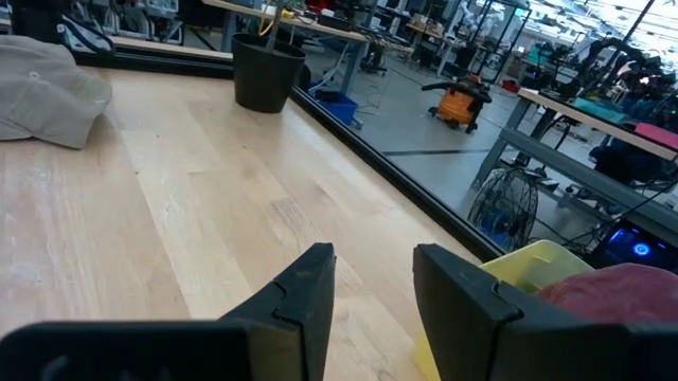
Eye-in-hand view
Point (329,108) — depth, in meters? 2.766 m
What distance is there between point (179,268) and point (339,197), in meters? 0.203 m
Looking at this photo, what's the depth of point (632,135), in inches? 68.4 in
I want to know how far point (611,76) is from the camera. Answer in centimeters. 208.3 cm
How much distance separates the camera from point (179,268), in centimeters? 25.7 cm
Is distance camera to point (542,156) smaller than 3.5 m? Yep
